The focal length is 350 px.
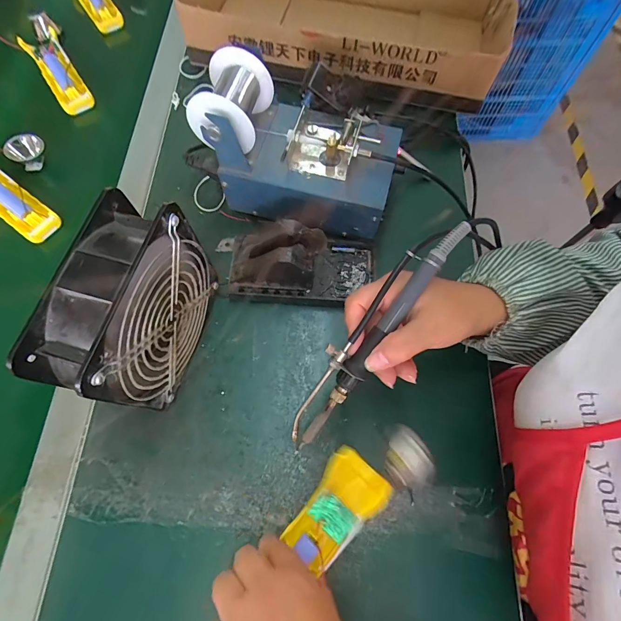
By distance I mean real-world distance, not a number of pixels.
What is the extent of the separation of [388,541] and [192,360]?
250 mm

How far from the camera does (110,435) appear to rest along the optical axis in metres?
0.338

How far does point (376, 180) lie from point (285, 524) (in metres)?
0.341

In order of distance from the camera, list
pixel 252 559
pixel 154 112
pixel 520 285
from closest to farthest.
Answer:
1. pixel 252 559
2. pixel 520 285
3. pixel 154 112

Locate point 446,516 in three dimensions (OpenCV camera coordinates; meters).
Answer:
(0.122, 0.186, 0.319)

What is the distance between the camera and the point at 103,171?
3.118ft

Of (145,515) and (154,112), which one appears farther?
(154,112)

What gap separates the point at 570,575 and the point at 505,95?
147.8 cm

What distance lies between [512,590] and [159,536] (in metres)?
0.305

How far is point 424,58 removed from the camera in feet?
1.402

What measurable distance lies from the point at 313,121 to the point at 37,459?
0.437m

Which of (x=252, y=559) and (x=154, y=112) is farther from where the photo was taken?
(x=154, y=112)

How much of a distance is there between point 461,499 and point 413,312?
19.4cm

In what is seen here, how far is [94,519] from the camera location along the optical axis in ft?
1.031

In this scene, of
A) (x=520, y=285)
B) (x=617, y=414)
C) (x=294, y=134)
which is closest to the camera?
(x=617, y=414)

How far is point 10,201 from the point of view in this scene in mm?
413

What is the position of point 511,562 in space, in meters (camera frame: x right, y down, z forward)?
(0.174, 0.218, 0.306)

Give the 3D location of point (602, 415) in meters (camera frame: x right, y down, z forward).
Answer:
(0.179, 0.064, 0.218)

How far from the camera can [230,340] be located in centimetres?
37.6

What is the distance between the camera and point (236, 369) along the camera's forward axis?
14.38 inches

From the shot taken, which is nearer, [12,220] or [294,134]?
[294,134]

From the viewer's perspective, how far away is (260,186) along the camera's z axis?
37.4 cm

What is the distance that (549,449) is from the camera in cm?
23.6
